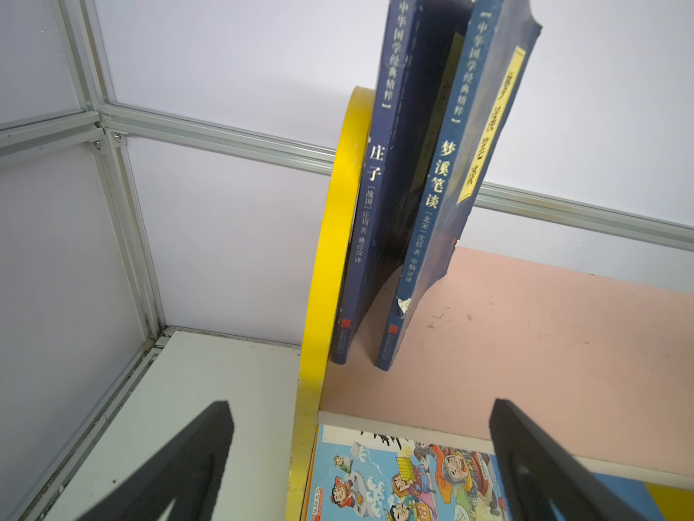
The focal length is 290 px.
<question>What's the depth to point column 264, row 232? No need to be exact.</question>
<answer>Depth: 0.55 m.</answer>
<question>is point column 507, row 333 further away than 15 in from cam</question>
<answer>No</answer>
